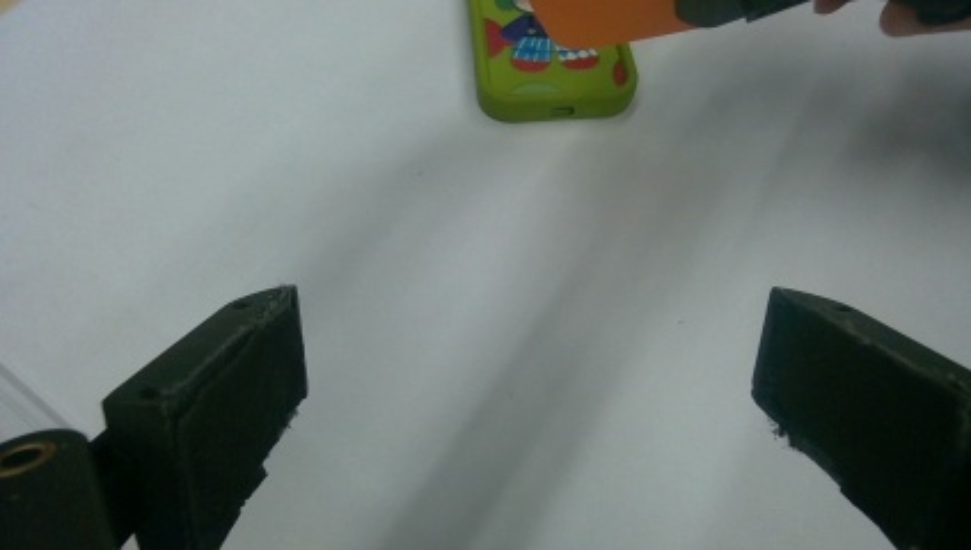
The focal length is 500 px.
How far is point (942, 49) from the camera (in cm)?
25.6
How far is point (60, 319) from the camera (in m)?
0.194
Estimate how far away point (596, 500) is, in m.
0.170
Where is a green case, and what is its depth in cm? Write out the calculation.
Pixel: (543, 81)
Opposite edges: (475, 60), (633, 60)
Size in the image = 633 - 475 = 158 px
True size ≈ 7.5 cm
Distance from the camera = focal length * true size / size in the image = 500 * 7.5 / 158 = 23.7 cm
